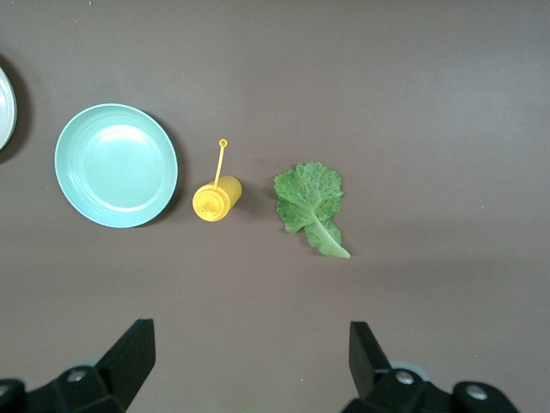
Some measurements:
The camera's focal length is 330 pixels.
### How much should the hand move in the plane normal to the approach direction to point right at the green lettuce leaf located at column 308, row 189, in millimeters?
The sideways and vertical offset from the gripper's axis to the green lettuce leaf located at column 308, row 189 is 64 mm to the right and 45 mm up.

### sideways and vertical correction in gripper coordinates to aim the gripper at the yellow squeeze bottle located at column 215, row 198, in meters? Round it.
Shift 0.06 m to the left and 0.04 m up.

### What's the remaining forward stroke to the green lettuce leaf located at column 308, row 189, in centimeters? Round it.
About 39 cm, forward only.

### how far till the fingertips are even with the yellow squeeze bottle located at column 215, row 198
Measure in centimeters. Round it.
About 25 cm, forward only.

